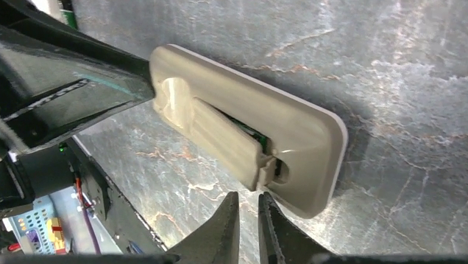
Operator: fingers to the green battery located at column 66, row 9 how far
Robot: ~267 mm.
